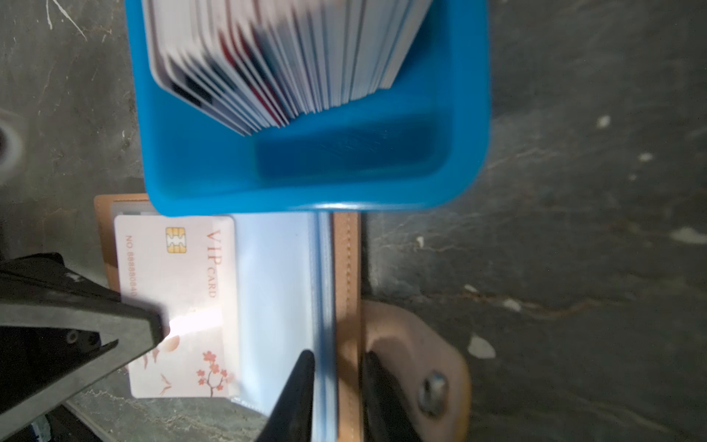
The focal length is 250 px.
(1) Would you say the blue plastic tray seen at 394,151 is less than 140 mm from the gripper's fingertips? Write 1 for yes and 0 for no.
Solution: 1
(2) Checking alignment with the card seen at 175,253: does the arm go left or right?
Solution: left
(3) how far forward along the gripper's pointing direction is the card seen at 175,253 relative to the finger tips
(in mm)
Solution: 40
